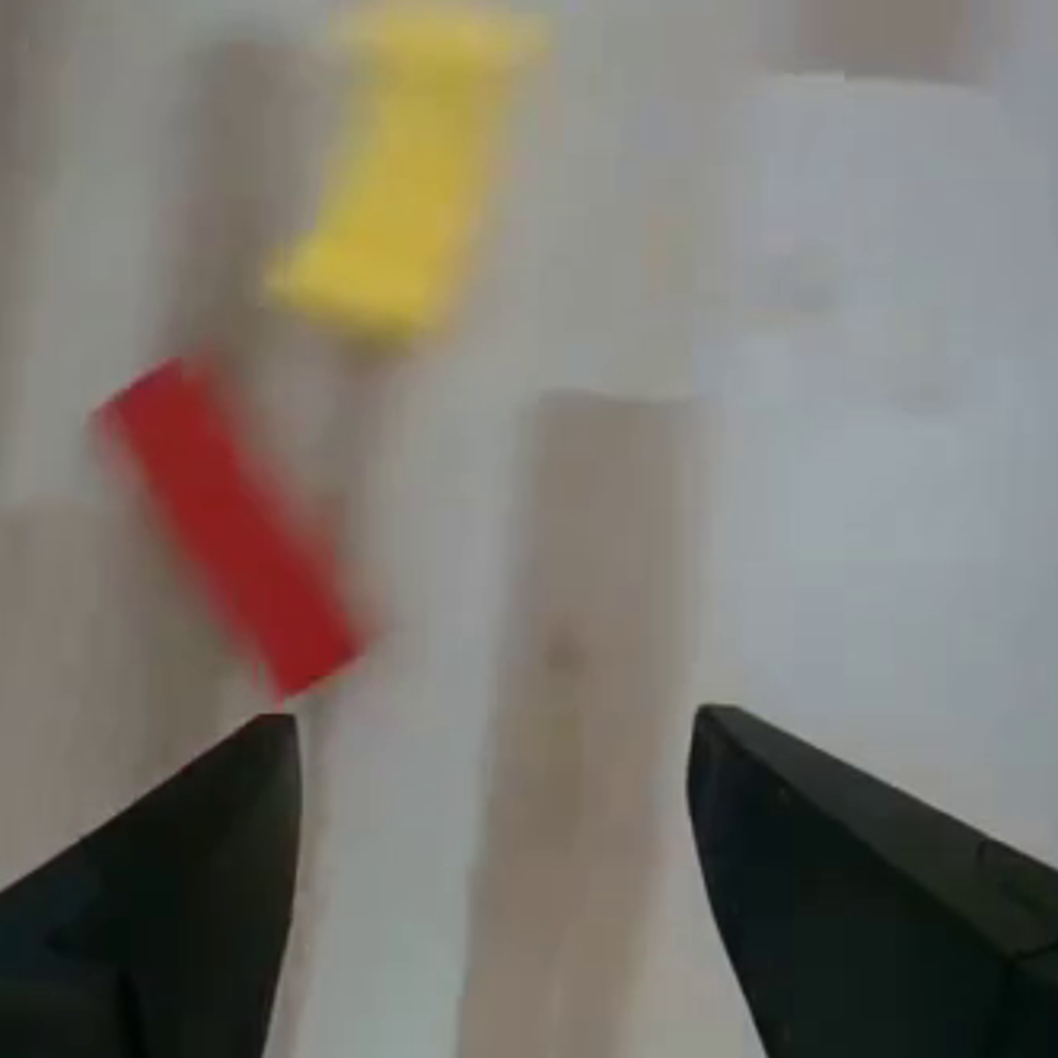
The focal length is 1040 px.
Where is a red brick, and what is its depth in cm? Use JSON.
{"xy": [234, 527], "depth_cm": 23.6}
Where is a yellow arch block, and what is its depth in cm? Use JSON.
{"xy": [403, 167], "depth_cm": 22.7}
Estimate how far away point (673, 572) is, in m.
0.227
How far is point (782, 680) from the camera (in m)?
0.226
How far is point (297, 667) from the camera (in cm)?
23.1
